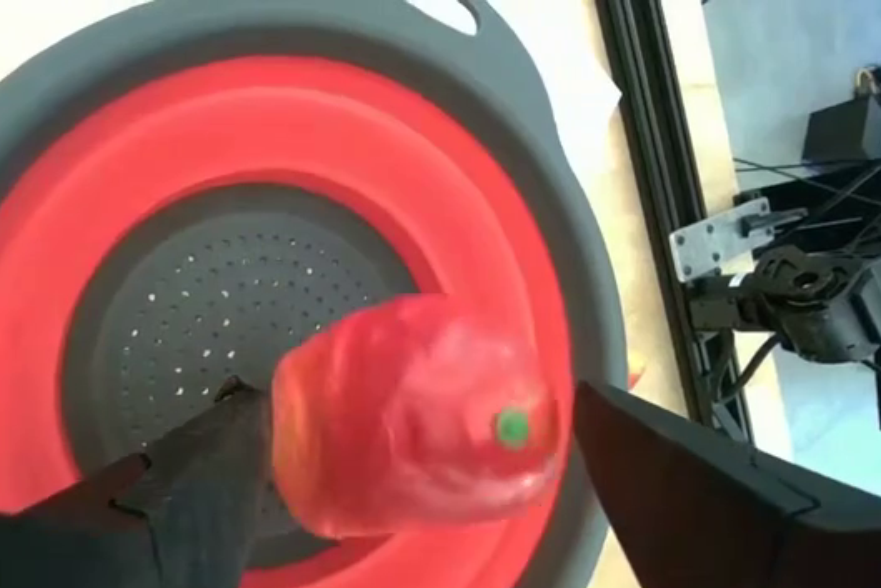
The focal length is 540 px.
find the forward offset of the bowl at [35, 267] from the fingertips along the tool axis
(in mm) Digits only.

24

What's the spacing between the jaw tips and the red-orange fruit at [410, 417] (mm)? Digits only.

5

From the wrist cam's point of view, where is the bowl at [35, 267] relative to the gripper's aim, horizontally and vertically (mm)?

89 to the left, 21 up

